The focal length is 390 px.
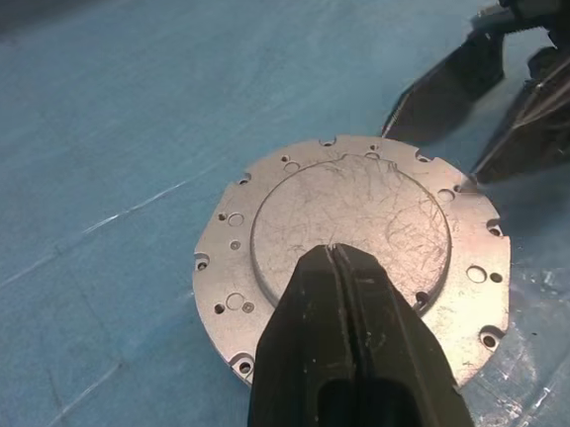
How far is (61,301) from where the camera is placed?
158mm

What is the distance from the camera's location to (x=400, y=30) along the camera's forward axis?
253mm

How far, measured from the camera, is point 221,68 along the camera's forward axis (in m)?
0.249

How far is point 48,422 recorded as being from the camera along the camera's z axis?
129 mm

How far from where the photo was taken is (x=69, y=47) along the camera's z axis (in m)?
0.290

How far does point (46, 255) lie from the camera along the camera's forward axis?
0.174 metres

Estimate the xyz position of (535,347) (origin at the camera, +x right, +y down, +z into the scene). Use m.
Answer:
(0.083, 0.044, 0.125)

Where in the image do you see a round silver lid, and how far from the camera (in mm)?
(356, 231), 112 mm

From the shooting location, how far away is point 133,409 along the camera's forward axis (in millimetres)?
128

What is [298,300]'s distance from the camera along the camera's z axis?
0.071m

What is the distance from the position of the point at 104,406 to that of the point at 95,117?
16.9 cm

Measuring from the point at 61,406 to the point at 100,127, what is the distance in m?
0.154

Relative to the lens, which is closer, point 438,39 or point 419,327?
point 419,327

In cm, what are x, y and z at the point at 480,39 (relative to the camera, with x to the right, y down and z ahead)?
(8.9, -8.0, 17.6)

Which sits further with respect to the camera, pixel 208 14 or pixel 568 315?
pixel 208 14

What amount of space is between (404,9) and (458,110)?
12.5cm

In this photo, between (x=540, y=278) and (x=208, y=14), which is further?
(x=208, y=14)

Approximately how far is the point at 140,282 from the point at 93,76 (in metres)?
0.173
